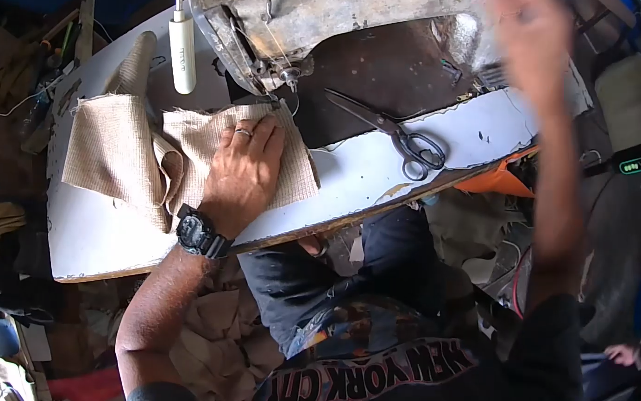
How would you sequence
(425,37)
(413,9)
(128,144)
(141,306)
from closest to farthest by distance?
(413,9)
(141,306)
(128,144)
(425,37)

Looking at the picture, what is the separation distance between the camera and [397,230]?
555 millimetres

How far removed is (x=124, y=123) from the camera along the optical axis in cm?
32.0

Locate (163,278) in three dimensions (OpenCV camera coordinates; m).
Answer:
(-0.187, 0.101, 0.302)

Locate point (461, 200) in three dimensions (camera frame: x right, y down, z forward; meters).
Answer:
(0.547, 0.015, 1.007)

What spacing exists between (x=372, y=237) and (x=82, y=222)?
60.0 cm

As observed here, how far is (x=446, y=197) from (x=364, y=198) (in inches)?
30.91

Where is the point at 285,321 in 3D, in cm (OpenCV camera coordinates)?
(-6.7, 25.9, 56.4)

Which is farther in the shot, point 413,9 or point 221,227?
point 221,227

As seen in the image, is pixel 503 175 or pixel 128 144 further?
pixel 503 175

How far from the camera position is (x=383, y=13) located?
0.702 feet

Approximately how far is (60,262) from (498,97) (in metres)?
0.87

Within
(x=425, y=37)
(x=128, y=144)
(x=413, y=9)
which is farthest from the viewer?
(x=425, y=37)

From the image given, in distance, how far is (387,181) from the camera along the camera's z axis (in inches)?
14.55

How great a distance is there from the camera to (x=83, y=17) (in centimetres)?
58.6

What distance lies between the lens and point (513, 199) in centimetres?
104.8

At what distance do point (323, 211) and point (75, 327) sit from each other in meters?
1.71

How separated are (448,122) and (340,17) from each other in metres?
0.23

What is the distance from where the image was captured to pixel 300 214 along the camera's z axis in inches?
14.69

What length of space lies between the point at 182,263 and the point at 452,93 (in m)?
0.44

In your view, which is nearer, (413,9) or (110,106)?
(413,9)

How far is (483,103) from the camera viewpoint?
36.6 cm

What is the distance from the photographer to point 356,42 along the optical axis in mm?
398
